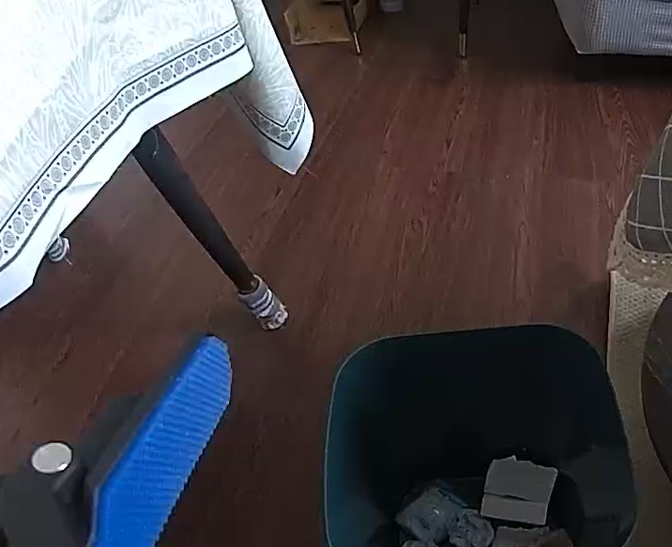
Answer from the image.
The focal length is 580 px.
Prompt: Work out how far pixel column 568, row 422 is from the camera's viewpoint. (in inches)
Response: ~20.9 in

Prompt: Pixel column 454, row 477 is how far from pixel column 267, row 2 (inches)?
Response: ~73.1 in

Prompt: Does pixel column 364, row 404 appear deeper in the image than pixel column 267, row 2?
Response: no

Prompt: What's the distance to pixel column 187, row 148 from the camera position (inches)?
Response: ~52.0 in

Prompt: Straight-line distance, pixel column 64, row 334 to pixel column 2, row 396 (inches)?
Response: ~6.7 in

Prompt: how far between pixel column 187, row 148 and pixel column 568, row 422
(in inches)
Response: ~42.4 in

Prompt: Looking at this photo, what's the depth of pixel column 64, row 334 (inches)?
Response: ~38.1 in

